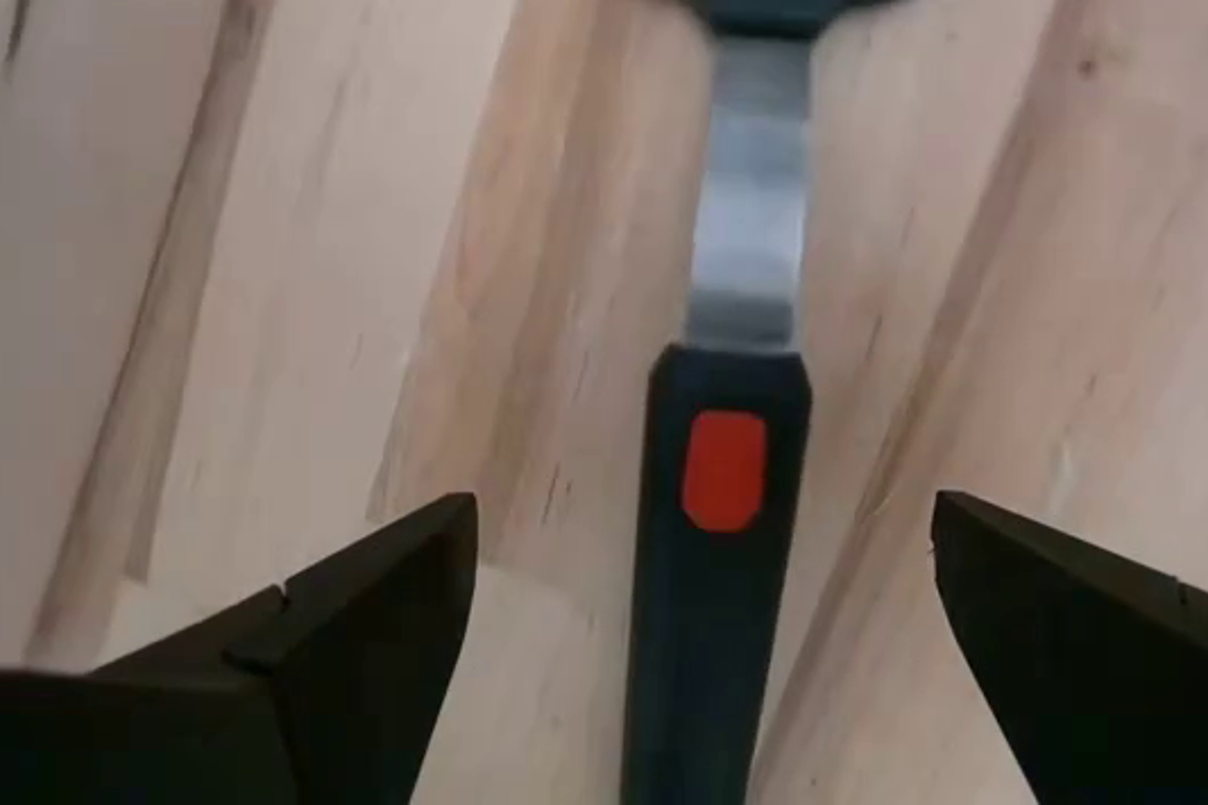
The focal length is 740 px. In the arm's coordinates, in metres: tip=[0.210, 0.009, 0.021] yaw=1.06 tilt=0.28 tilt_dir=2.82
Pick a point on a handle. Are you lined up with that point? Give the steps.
Handle: at (730, 400)
Spot straight below the gripper: (709, 523)
Offset right in the image: about 0.003 m
Offset up in the image: about 0.019 m
Image right, in the arm's axes = (cos(yaw), sin(yaw)) = (cos(1.06), sin(1.06)) = (0.489, 0.872)
Image up, in the arm's axes = (-sin(yaw), cos(yaw)) = (-0.872, 0.489)
Move = offset right * image right + offset up * image up = 0.003 * (0.489, 0.872) + 0.019 * (-0.872, 0.489) = (-0.015, 0.012) m
Target = tip + move = (0.210, 0.009) + (-0.015, 0.012) = (0.195, 0.021) m
Distance to move = sqrt((-0.015)^2 + 0.012^2) = 0.019 m
Lined up (within 0.02 m)? 0.019 < 0.02, so yes
